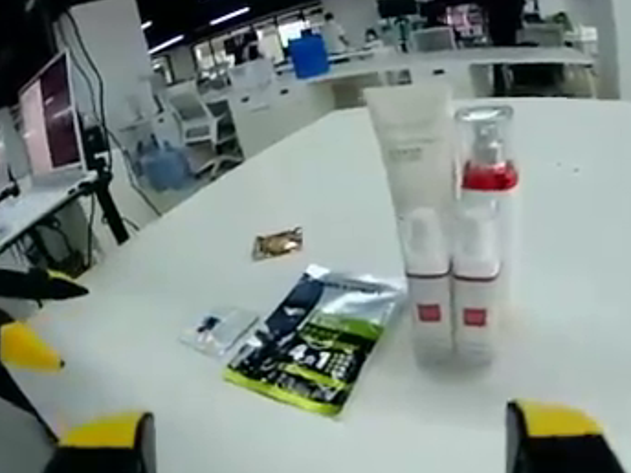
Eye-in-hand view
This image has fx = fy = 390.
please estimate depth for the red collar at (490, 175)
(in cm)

Approximately 22.5cm.

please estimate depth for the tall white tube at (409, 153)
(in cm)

Approximately 24.5cm.

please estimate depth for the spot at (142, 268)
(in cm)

Approximately 53.0cm.

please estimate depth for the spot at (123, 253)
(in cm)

Approximately 60.3cm.

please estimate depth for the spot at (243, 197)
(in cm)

Approximately 68.8cm.

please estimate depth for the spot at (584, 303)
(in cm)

Approximately 26.4cm.

